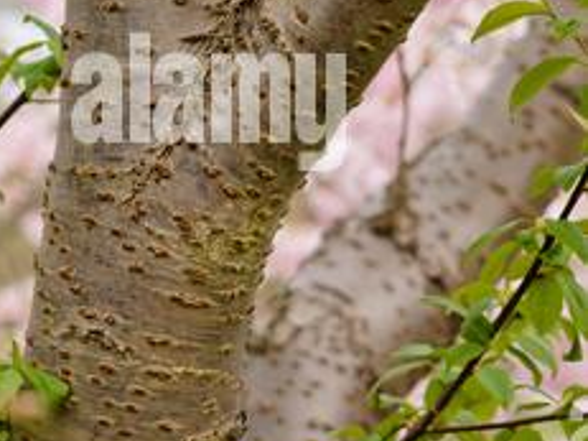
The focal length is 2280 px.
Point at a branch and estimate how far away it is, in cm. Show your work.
Position in the image: (510, 424)
Opposite edges: (428, 432), (586, 416)
Span in the image = √((586 − 428)² + (432 − 416)²) = 159 px
Physical span ≈ 11.9 cm
Distance = focal length × physical span / span in the image = 2280 × 11.9 / 159 = 170.6 cm
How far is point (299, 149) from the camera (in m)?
1.602
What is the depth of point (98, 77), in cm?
164.3
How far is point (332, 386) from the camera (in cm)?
245.4
